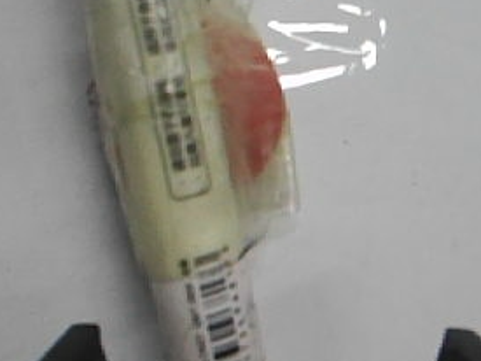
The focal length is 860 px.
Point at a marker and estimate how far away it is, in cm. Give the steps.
Location: (165, 128)
Endpoints: (116, 182), (230, 155)
Apparent size = √((230 − 116)² + (182 − 155)²) = 117 px
True size ≈ 1.7 cm
Distance from the camera = focal length × true size / apparent size = 860 × 1.7 / 117 = 12.5 cm
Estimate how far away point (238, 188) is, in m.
0.129
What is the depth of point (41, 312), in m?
0.142
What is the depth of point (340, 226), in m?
0.155
